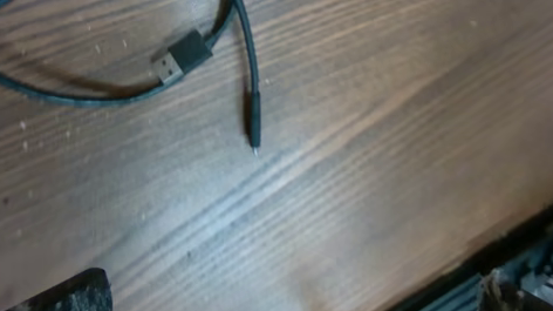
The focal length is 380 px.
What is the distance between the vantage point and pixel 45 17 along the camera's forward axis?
0.603ft

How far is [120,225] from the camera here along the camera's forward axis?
23.5 centimetres

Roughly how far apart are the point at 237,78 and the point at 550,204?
1.187 feet

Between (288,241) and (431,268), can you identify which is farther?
(431,268)

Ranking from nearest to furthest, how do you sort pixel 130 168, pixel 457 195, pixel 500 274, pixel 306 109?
pixel 130 168 < pixel 306 109 < pixel 457 195 < pixel 500 274

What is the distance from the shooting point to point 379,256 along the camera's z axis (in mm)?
323

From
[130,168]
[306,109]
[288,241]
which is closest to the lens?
[130,168]

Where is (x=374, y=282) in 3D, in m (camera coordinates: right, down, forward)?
(0.087, 0.113, 0.333)

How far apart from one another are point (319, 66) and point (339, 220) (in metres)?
0.12

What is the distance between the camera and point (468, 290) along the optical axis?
35.7 centimetres

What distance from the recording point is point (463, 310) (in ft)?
1.21

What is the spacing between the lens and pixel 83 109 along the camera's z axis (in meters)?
0.20

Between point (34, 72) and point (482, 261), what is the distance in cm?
39.2

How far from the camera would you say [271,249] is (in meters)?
0.28

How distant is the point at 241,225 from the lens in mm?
264

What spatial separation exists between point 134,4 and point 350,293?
0.899 ft

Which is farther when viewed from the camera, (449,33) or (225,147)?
(449,33)

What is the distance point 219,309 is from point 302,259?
7.2 centimetres

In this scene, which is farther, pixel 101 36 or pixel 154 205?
pixel 154 205

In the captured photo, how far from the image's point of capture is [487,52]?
27.8 centimetres

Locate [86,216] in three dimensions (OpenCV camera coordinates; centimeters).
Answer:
(-11.0, 3.5, 22.7)

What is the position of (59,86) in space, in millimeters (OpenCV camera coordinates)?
(-108, -35, 196)

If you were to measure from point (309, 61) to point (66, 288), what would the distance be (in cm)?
18.7
